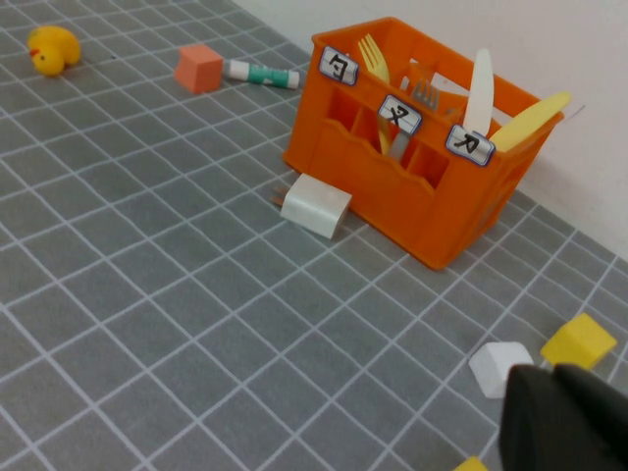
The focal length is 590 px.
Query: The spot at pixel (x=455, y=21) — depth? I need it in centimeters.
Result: 68.2
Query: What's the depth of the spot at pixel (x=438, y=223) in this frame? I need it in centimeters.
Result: 54.8
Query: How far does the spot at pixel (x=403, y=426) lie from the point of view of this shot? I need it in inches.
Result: 17.5
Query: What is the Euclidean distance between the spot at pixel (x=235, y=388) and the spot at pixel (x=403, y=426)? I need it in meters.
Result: 0.129
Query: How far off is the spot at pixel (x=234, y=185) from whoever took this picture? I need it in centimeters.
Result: 59.5
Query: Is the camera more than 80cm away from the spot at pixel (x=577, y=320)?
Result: No
